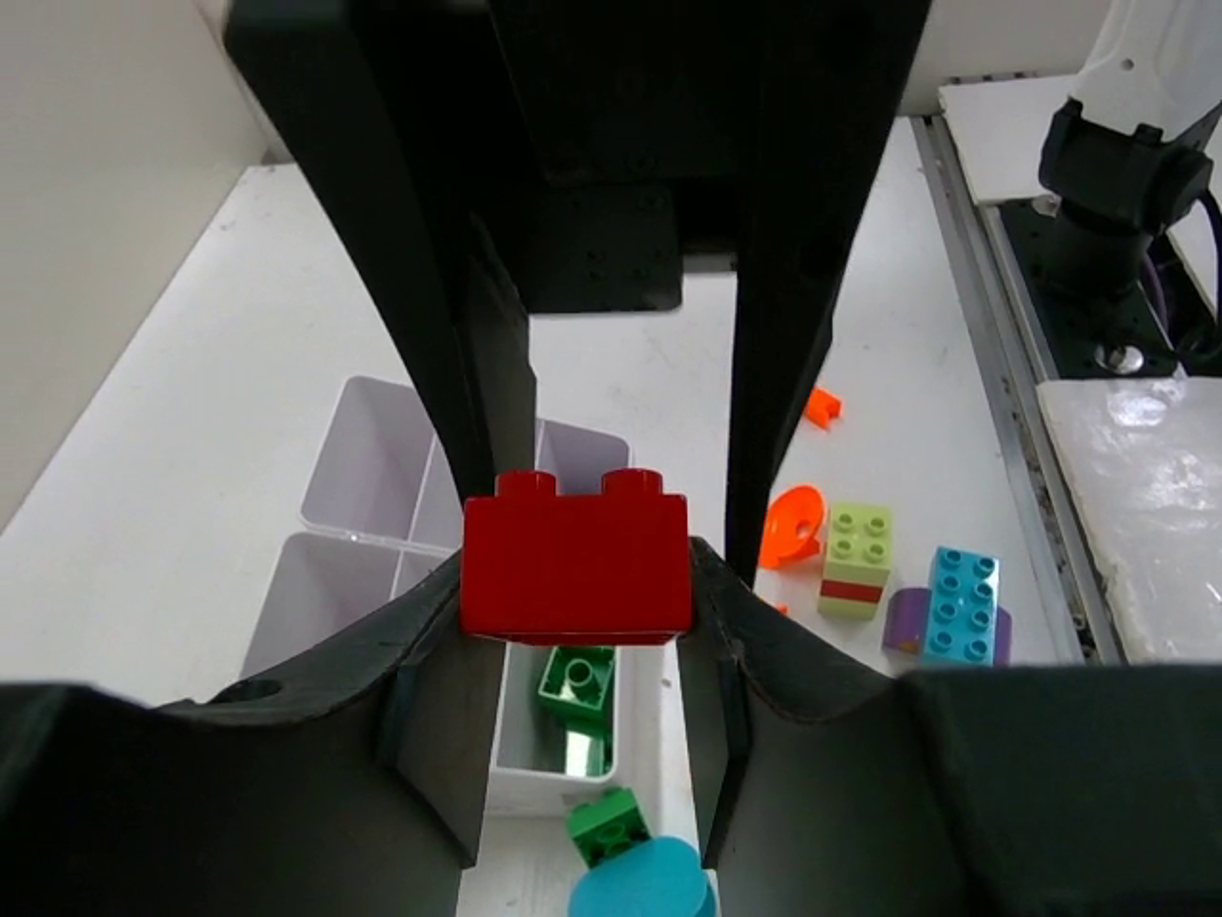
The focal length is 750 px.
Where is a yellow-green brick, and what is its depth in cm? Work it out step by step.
Position in the image: (860, 535)
Endpoints: (855, 584), (864, 504)
Size in pixels = √((864 − 855)² + (584 − 504)²) = 81 px
Physical size ≈ 4.2 cm
Distance = focal length × physical size ÷ size in pixels = 750 × 4.2 ÷ 81 = 38.9 cm
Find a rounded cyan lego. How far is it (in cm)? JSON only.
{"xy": [659, 879], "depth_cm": 32.1}
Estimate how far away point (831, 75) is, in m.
0.102
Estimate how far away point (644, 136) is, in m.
0.128
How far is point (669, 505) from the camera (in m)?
0.107
